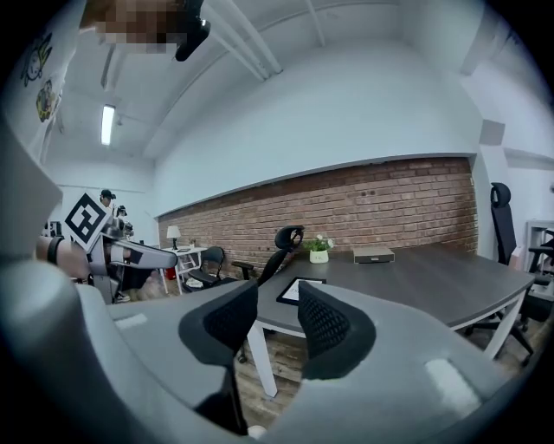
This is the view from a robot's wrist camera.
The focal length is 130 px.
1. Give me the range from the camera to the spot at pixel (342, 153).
approx. 83.3 centimeters
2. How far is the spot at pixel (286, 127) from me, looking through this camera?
approx. 102.1 centimeters
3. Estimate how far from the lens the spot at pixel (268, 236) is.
approx. 125.9 centimeters
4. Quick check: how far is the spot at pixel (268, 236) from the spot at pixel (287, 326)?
approx. 96.5 centimeters
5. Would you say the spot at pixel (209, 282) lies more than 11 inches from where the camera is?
yes
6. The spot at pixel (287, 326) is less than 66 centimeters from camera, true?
yes
